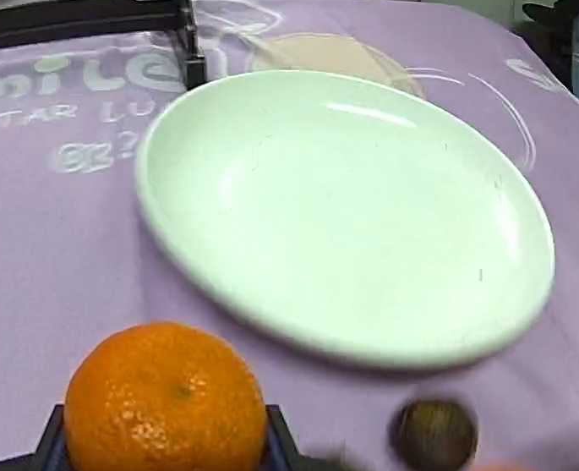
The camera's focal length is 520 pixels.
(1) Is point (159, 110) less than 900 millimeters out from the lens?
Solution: yes
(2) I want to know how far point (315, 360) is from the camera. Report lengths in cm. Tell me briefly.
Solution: The estimated depth of point (315, 360) from the camera is 24.2 centimeters.
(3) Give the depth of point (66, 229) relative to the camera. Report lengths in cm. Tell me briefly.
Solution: From where the picture was taken, point (66, 229) is about 26.9 centimeters away.
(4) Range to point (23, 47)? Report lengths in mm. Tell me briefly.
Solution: Seen from the camera, point (23, 47) lies at a depth of 421 millimeters.
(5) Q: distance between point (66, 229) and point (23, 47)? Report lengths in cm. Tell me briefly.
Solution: The direct distance between point (66, 229) and point (23, 47) works out to 26.2 centimeters.
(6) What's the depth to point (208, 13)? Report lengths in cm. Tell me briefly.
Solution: The range from the camera to point (208, 13) is 51.3 centimeters.
